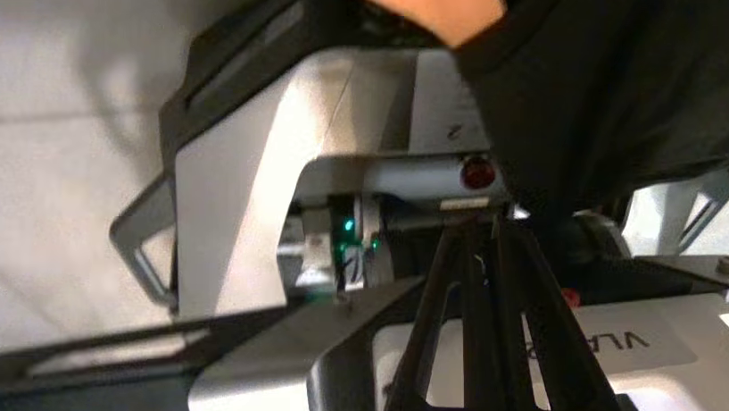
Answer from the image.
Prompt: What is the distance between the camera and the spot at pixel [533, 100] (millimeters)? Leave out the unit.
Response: 260

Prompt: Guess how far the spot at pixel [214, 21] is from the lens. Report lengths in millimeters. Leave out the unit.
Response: 686

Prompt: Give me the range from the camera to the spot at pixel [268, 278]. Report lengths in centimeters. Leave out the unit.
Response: 57.7

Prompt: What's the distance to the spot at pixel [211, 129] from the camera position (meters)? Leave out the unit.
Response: 0.430

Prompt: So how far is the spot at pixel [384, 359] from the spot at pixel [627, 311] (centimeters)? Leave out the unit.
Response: 13.0

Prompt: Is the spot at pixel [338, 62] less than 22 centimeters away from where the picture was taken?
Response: No

